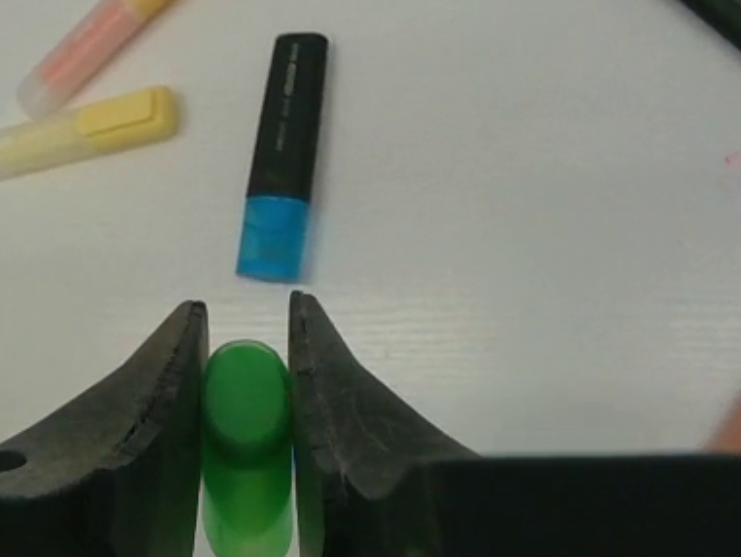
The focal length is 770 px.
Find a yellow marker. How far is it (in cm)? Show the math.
Position in the image: (137, 119)
Endpoints: (66, 112), (78, 159)
Size in pixels = sqrt((78 - 66)**2 + (159 - 112)**2) = 49 px
True size ~ 2.3 cm
Depth = focal length * true size / size in pixels = 770 * 2.3 / 49 = 36.1 cm
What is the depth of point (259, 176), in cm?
31.1
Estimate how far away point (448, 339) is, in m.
0.28
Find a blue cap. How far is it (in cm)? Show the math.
Position in the image: (275, 222)
Endpoints: (267, 278), (279, 198)
Size in pixels = sqrt((279 - 267)**2 + (278 - 198)**2) = 81 px
True size ~ 3.2 cm
Depth = focal length * true size / size in pixels = 770 * 3.2 / 81 = 30.4 cm
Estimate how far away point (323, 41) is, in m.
0.32
